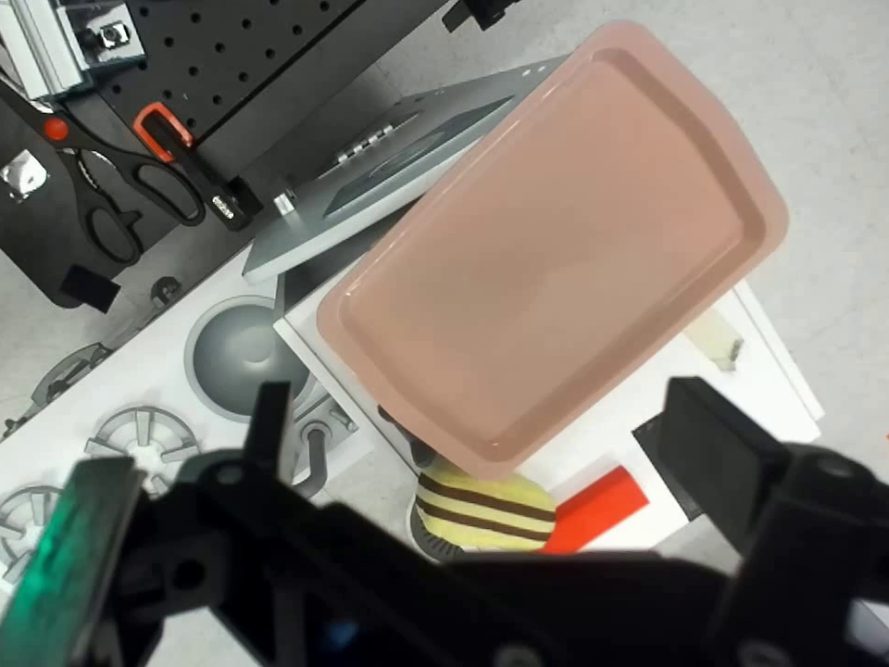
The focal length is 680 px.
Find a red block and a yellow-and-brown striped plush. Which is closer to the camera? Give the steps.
Red block: at (600, 508), depth ~ 47.1 cm
Yellow-and-brown striped plush: at (484, 510), depth ~ 41.3 cm
Comparison: 41.3 < 47.1
Closer: yellow-and-brown striped plush
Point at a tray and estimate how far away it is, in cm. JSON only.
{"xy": [554, 250], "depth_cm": 35.8}
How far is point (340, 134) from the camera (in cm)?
119.1
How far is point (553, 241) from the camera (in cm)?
35.7
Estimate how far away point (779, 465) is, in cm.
12.6
